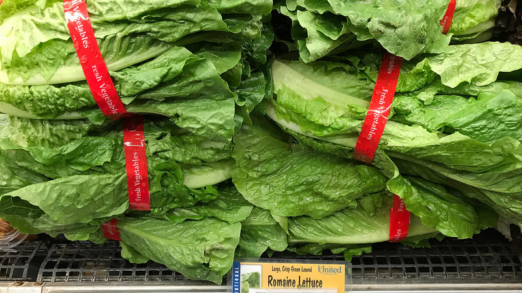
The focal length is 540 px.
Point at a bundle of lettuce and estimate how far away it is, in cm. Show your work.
Position in the image: (338, 196)
Edge pixels: (234, 171), (494, 224)
Span in the image = √((494 − 234)² + (224 − 171)²) = 265 px
Real span ≈ 29.0 cm
Depth = focal length × real span ÷ span in the image = 540 × 29.0 ÷ 265 = 59.1 cm
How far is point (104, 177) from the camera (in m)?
0.534
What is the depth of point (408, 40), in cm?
50.7
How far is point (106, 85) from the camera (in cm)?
49.4
